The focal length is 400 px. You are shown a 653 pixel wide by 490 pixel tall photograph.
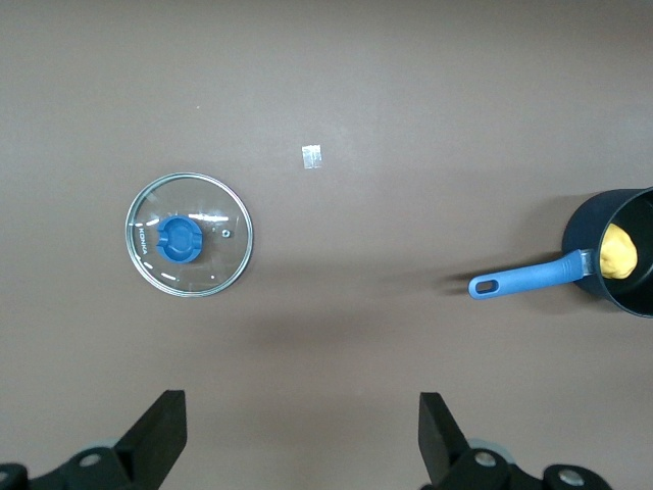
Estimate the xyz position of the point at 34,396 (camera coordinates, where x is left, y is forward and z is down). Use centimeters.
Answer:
(43.1, 57.2, 21.4)

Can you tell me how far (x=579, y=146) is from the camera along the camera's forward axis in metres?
0.56

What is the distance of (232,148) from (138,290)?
0.24 meters

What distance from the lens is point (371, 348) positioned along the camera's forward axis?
0.58 meters

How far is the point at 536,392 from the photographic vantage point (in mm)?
603

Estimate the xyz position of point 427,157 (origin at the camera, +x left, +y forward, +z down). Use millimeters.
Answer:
(-135, 548, -127)

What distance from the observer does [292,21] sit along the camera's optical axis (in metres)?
0.52

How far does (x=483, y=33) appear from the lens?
20.84 inches

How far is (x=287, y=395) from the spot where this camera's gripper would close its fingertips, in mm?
453

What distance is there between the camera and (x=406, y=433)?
60.3 centimetres

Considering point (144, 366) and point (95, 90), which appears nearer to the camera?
point (95, 90)

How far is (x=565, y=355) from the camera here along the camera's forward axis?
597 mm

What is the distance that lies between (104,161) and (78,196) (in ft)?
0.20

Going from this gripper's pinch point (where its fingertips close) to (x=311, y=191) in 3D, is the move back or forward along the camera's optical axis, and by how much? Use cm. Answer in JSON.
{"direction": "forward", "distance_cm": 38.4}

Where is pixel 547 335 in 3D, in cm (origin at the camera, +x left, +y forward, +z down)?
(-32.8, 59.1, 12.9)

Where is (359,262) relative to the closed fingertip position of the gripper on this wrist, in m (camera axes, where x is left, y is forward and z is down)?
(-0.053, 0.400, -0.043)

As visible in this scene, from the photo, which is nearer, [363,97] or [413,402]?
[363,97]

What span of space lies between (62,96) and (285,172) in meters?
0.31

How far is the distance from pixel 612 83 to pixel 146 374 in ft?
2.56

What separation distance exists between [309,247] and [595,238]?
37.2cm

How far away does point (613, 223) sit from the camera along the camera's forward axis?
0.57 m

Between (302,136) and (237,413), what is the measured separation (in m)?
0.41

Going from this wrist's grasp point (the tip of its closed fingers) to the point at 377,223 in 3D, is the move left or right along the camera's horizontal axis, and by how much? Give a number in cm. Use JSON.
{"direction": "right", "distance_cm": 7.7}

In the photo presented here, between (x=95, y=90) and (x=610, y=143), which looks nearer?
(x=95, y=90)

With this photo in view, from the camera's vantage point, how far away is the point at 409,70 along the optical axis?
0.53 m
